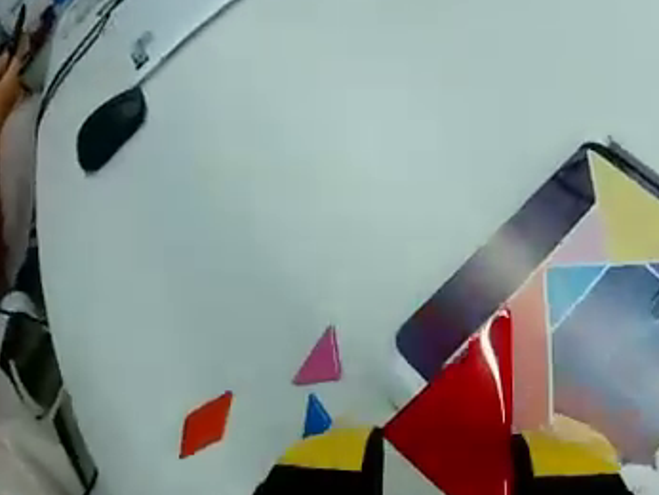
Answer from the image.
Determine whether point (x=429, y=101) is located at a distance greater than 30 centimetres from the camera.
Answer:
no
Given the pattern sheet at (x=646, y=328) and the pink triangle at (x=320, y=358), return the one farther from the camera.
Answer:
the pink triangle
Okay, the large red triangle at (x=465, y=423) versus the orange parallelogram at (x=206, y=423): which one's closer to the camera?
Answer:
the large red triangle
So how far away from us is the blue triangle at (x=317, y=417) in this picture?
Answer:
20.3 centimetres
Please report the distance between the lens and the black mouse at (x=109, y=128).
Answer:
35.1 centimetres
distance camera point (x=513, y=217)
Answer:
17.9 centimetres
